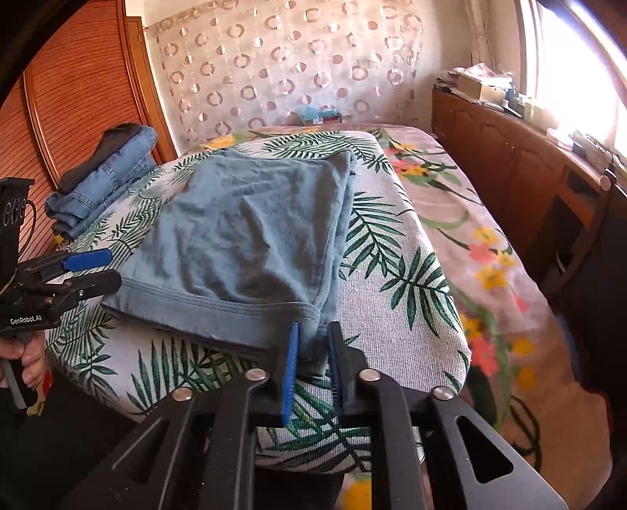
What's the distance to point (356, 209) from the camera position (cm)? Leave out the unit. 22.9
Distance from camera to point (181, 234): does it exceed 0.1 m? yes
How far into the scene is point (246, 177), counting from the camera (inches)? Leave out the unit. 11.0
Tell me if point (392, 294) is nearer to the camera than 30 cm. yes
